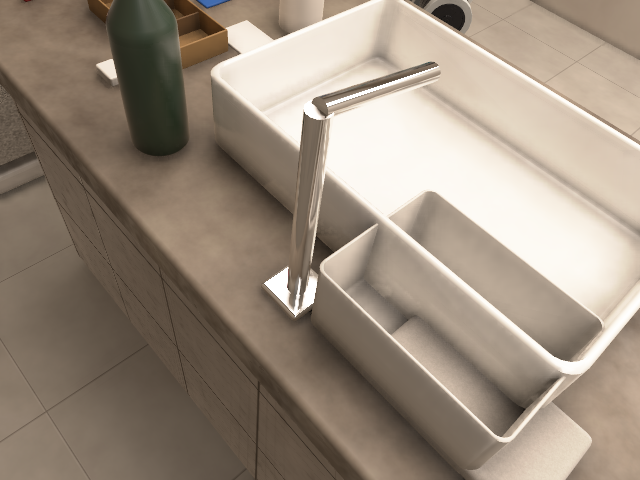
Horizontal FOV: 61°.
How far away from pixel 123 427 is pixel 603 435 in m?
1.172

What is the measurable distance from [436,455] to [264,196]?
426 millimetres

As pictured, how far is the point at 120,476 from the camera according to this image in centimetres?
134.6

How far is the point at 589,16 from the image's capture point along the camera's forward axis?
2843 millimetres

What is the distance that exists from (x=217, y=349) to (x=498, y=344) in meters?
0.520

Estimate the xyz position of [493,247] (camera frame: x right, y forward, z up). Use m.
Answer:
(0.210, 0.663, -0.009)

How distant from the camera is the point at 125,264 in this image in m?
1.180

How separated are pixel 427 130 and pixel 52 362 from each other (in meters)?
1.199

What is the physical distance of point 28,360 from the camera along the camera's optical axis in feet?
4.925

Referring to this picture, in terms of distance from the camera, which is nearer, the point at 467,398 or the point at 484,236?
the point at 467,398

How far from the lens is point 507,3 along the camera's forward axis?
2.988 metres

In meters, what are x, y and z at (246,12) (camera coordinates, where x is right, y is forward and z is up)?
(-0.150, 1.119, 0.464)

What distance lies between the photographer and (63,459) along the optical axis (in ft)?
4.452

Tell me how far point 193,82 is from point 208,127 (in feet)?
0.398

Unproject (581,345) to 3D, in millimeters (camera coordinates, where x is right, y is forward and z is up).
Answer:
(300, 629, -121)

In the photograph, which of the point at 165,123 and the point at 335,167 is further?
the point at 335,167

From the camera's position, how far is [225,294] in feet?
2.323

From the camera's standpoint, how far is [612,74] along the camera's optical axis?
8.739 feet

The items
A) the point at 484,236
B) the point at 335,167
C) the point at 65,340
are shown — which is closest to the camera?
the point at 484,236

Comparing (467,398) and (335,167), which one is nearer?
(467,398)

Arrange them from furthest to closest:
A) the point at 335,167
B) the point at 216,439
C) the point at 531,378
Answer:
the point at 216,439 → the point at 335,167 → the point at 531,378

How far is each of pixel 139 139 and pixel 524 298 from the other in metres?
0.584

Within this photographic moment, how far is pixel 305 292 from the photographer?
70.8 centimetres
